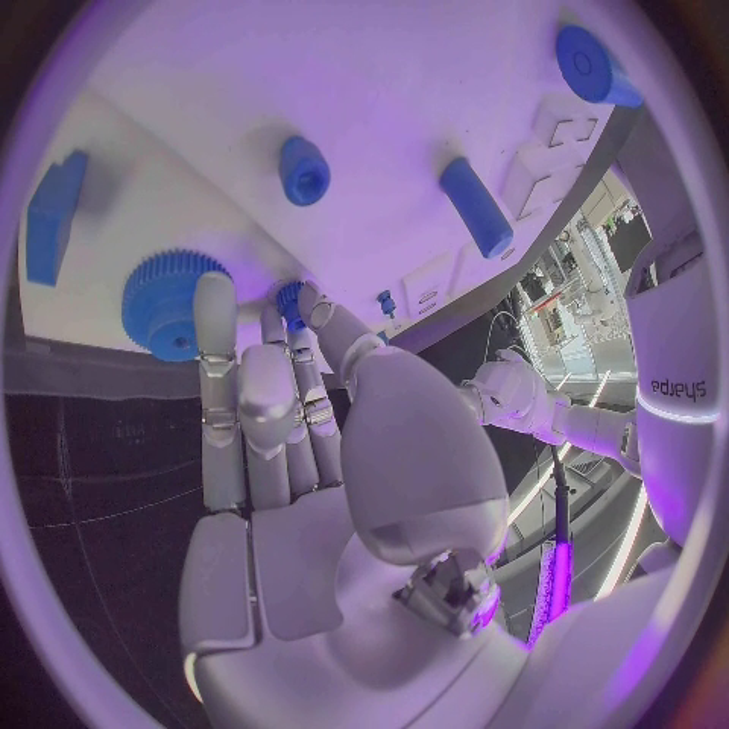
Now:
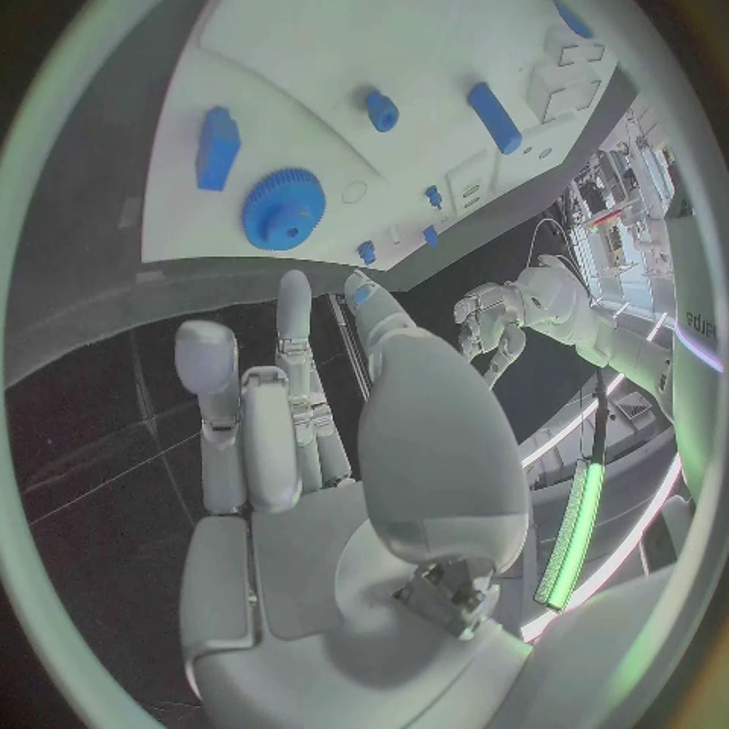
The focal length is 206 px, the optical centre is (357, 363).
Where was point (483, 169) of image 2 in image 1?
[443, 274]
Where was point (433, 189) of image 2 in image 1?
[386, 294]
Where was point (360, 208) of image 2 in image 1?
hidden
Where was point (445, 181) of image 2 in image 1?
[401, 286]
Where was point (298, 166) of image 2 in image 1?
[192, 251]
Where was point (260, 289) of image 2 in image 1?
[175, 386]
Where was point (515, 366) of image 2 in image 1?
hidden
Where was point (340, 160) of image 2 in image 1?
[256, 249]
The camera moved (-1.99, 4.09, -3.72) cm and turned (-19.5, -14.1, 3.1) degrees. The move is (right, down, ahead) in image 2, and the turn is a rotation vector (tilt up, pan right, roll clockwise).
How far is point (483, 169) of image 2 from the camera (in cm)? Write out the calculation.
Match in image 1: (443, 274)
Lens distortion: too large to triangulate
Depth ≈ 16.6 cm
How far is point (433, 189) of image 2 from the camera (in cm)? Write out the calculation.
Match in image 1: (386, 294)
Lens distortion: too large to triangulate
Depth ≈ 18.7 cm
